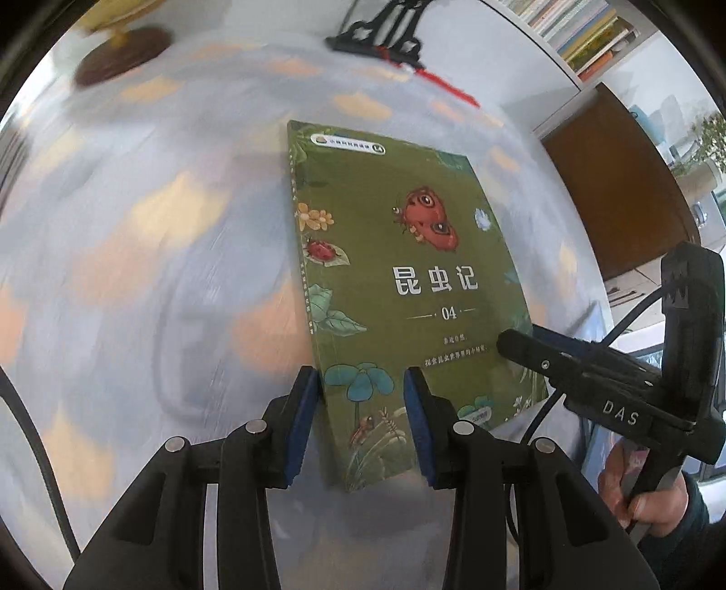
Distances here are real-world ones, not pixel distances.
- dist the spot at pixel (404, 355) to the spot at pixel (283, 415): 80 millimetres
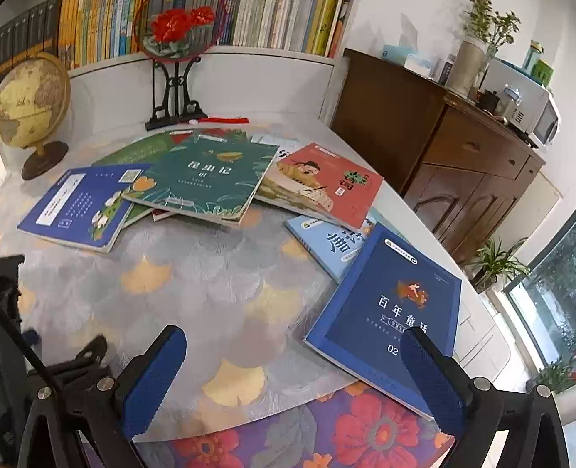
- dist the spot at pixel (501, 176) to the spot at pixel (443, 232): 334 millimetres
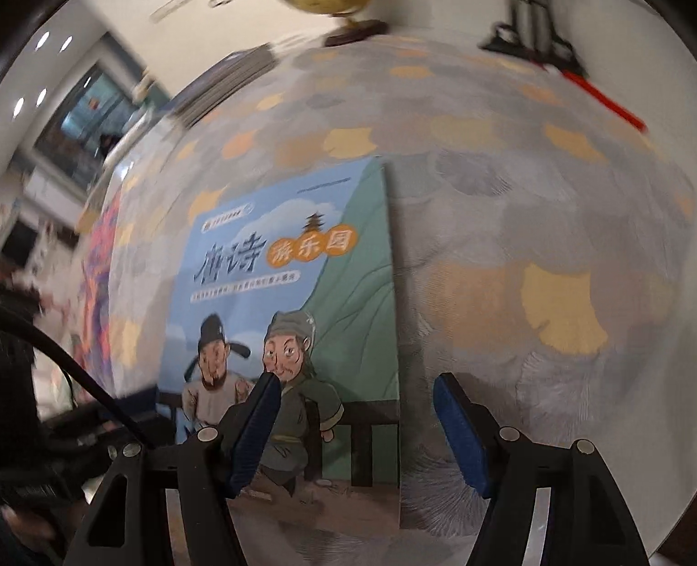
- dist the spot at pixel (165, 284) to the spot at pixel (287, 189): 131 millimetres
